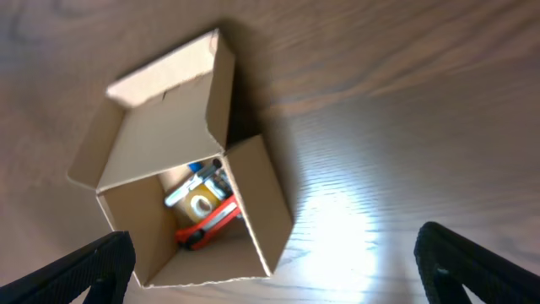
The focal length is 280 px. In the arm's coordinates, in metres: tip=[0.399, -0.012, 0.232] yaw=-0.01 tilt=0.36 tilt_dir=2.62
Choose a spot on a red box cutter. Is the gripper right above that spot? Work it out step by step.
Red box cutter: at (194, 236)
Spot straight below the gripper: (334, 131)
Gap right in the picture: about -0.181 m
Gap up in the picture: about -0.158 m
Picture right, in the arm's axes = (cos(yaw), sin(yaw)) = (cos(-0.01), sin(-0.01)) = (1.000, -0.010)
Picture up, in the arm's axes = (-sin(yaw), cos(yaw)) = (0.010, 1.000)
Move = gap right * picture right + gap up * picture up = -0.181 * (1.000, -0.010) + (-0.158) * (0.010, 1.000) = (-0.183, -0.156) m
Target = tip + move = (0.399, -0.012) + (-0.183, -0.156) = (0.216, -0.168) m
Length of the move = sqrt((-0.183)^2 + (-0.156)^2) = 0.240 m
Lined up (within 0.02 m)? 0.240 >= 0.02, so no
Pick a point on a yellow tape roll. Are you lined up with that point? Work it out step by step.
Yellow tape roll: at (201, 202)
Spot straight below the gripper: (334, 131)
Gap right in the picture: about -0.181 m
Gap up in the picture: about -0.114 m
Picture right, in the arm's axes = (cos(yaw), sin(yaw)) = (cos(-0.01), sin(-0.01)) = (1.000, -0.010)
Picture up, in the arm's axes = (-sin(yaw), cos(yaw)) = (0.010, 1.000)
Move = gap right * picture right + gap up * picture up = -0.181 * (1.000, -0.010) + (-0.114) * (0.010, 1.000) = (-0.182, -0.112) m
Target = tip + move = (0.399, -0.012) + (-0.182, -0.112) = (0.217, -0.124) m
Length of the move = sqrt((-0.182)^2 + (-0.112)^2) = 0.214 m
Lined up (within 0.02 m)? 0.214 >= 0.02, so no
